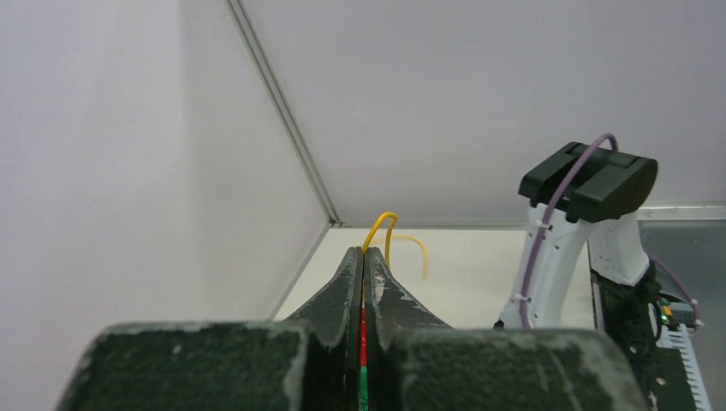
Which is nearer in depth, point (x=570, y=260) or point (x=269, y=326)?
Point (x=269, y=326).
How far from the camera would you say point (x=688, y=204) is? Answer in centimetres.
Maybe 80.7 centimeters.
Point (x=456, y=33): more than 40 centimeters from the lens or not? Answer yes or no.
Yes.
